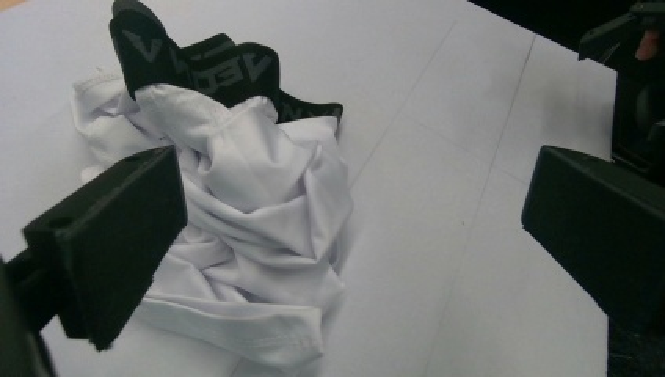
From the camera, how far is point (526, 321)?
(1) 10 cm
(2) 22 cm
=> 2
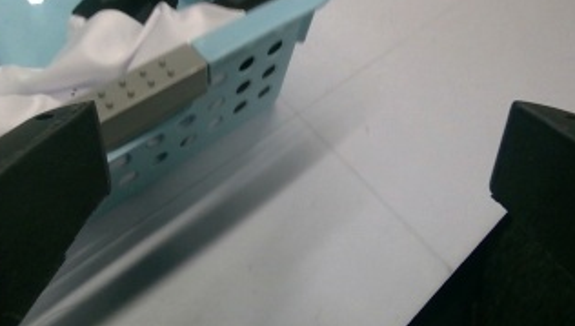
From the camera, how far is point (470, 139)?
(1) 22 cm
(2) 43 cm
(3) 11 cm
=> 1
